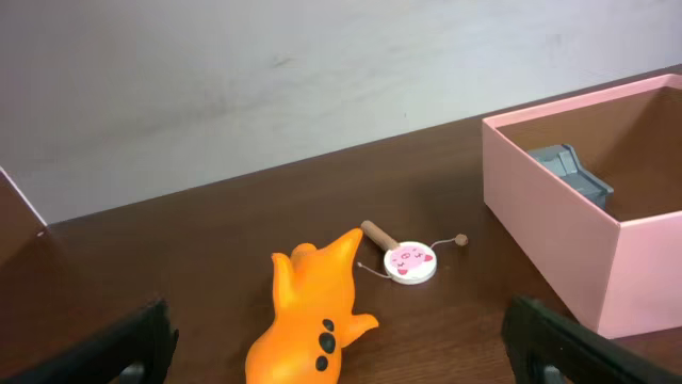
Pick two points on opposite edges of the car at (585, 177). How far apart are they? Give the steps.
Actual size: about 6.6 cm
Opposite edges: (545, 147), (610, 195)
Size in pixels = sqrt((610 - 545)^2 + (195 - 147)^2) = 81 px
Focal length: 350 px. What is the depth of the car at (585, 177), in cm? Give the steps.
Depth = focal length * actual size / size in pixels = 350 * 6.6 / 81 = 28.5 cm
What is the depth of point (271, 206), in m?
0.508
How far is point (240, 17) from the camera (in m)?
0.518
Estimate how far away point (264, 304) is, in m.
0.340
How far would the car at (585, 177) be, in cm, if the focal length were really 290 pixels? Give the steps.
Depth = focal length * actual size / size in pixels = 290 * 6.6 / 81 = 23.6 cm
